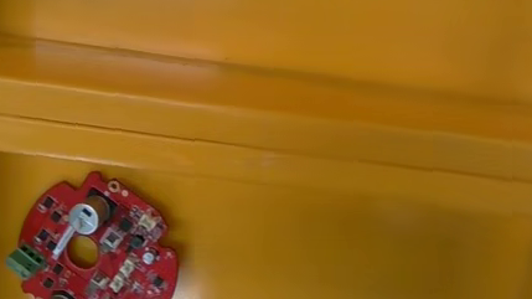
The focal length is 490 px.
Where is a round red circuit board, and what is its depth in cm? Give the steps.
Pixel: (133, 267)
Edge pixels: (22, 226), (176, 270)
Apparent size = √((176 - 22)² + (270 - 226)²) = 160 px
Physical size ≈ 8.9 cm
Distance = focal length × physical size / apparent size = 490 × 8.9 / 160 = 27.3 cm
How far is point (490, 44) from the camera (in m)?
0.240
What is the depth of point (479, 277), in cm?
26.9
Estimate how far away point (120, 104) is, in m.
0.186
